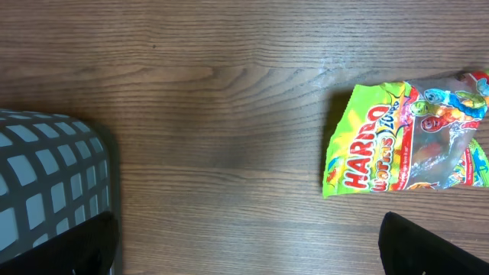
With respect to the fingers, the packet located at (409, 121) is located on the right.
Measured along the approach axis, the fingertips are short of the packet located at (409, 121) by 17.0 cm.
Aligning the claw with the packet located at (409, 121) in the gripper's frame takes 17.3 cm to the right and 2.6 cm down.
